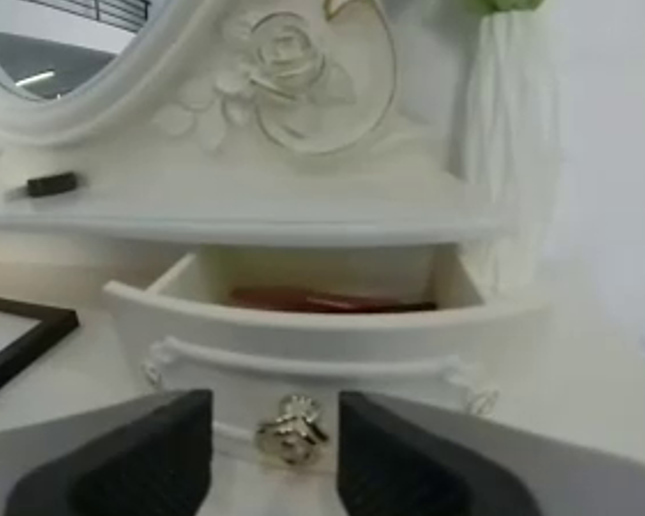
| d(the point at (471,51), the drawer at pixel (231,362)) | 10.3 inches |
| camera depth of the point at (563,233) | 11.8 inches |
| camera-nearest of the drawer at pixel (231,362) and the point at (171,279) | The drawer at pixel (231,362) |
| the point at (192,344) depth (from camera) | 4.7 inches |
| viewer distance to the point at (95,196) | 10.8 inches |
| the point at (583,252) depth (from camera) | 12.1 inches |
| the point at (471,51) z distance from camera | 8.9 inches |
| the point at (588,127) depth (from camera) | 10.4 inches |
